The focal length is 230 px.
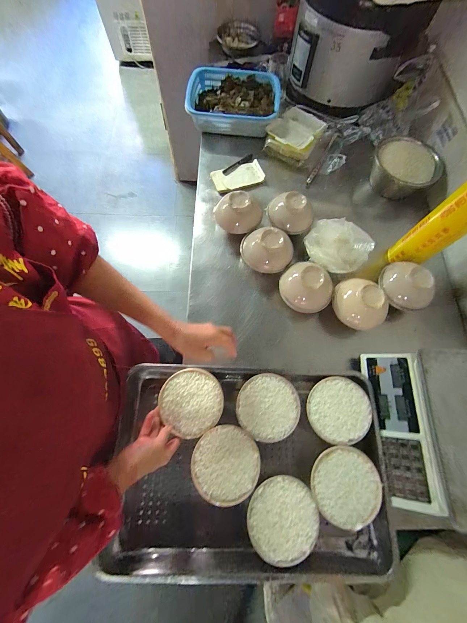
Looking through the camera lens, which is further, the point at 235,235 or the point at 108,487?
the point at 235,235

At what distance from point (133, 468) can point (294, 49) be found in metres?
1.40

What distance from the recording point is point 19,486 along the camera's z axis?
0.20 metres

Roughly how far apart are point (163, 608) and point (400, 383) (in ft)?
5.96

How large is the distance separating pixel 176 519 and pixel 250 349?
1.354 feet

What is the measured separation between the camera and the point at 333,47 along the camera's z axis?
2.581 ft

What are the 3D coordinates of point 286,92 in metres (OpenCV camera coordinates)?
(0.228, -0.936, 1.001)

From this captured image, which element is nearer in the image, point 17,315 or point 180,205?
point 17,315

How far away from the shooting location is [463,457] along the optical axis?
0.48m

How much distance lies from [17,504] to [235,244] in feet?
2.22

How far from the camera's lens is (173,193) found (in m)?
1.95

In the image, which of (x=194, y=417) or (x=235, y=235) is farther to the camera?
(x=235, y=235)

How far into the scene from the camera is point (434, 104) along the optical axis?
2.496ft

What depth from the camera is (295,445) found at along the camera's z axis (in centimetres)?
56.4

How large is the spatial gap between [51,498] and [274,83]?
135.4 cm

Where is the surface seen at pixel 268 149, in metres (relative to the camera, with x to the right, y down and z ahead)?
(0.128, -0.600, 0.868)

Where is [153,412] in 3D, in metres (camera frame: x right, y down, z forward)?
(-0.180, 0.229, 0.528)

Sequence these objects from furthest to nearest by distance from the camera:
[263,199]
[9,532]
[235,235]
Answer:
[263,199]
[235,235]
[9,532]

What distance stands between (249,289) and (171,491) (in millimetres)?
531

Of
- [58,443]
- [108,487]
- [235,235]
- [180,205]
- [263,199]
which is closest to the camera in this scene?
[58,443]

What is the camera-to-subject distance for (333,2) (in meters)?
0.73

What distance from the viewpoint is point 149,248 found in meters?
1.77

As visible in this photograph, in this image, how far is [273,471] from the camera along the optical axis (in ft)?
1.76
